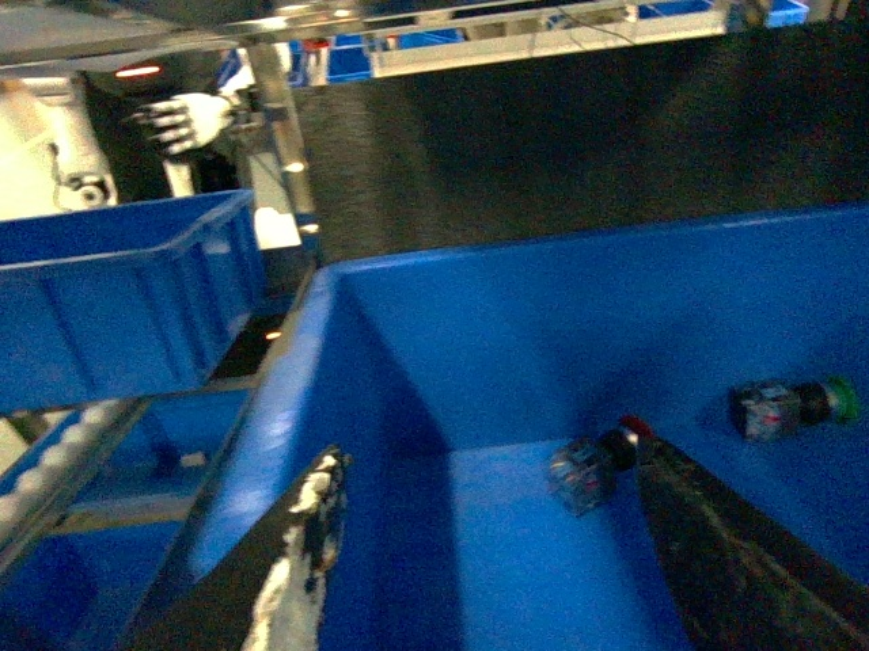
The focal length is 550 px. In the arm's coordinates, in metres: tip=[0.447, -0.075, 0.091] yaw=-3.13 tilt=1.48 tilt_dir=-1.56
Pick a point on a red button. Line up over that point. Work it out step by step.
Red button: pixel (598, 468)
Going straight down, the gripper lands: below the image
Error right in the image ≈ 0.075 m
Error up in the image ≈ 0.175 m
Image right, in the arm's axes = (cos(yaw), sin(yaw)) = (cos(-3.13), sin(-3.13)) = (-1.000, -0.012)
Image up, in the arm's axes = (-sin(yaw), cos(yaw)) = (0.012, -1.000)
Move = error right × image right + error up × image up = 0.075 × (-1.000, -0.012) + 0.175 × (0.012, -1.000) = (-0.073, -0.176) m
New position = tip + move = (0.447, -0.075) + (-0.073, -0.176) = (0.374, -0.251) m
Distance to move = √((-0.073)² + (-0.176)²) = 0.191 m
Already lined up (within 0.02 m)? 0.191 ≥ 0.02, so no
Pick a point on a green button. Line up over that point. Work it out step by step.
Green button: pixel (794, 404)
Going straight down, the gripper lands: below the image
Error right in the image ≈ 0.228 m
Error up in the image ≈ 0.221 m
Image right, in the arm's axes = (cos(yaw), sin(yaw)) = (cos(-3.13), sin(-3.13)) = (-1.000, -0.012)
Image up, in the arm's axes = (-sin(yaw), cos(yaw)) = (0.012, -1.000)
Move = error right × image right + error up × image up = 0.228 × (-1.000, -0.012) + 0.221 × (0.012, -1.000) = (-0.225, -0.224) m
New position = tip + move = (0.447, -0.075) + (-0.225, -0.224) = (0.222, -0.299) m
Distance to move = √((-0.225)² + (-0.224)²) = 0.317 m
Already lined up (within 0.02 m)? 0.317 ≥ 0.02, so no
